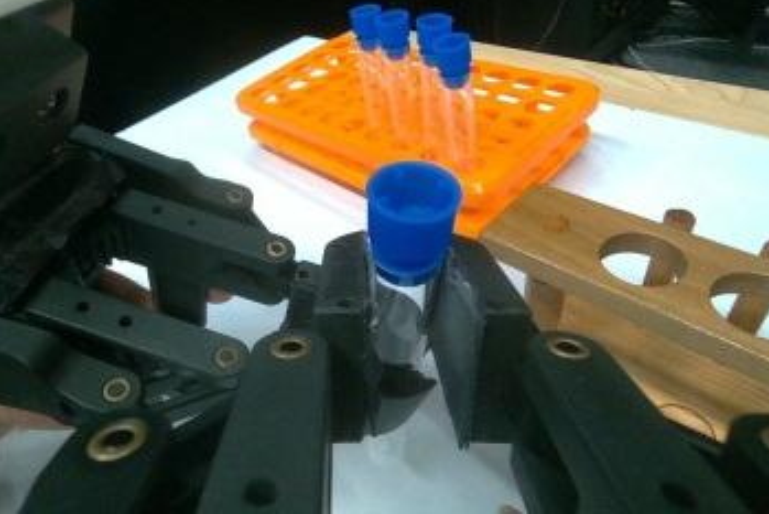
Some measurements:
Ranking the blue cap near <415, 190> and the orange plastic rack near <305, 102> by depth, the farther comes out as the orange plastic rack.
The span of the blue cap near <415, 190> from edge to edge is 1.2 centimeters.
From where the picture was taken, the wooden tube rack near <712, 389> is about 17.7 centimeters away.
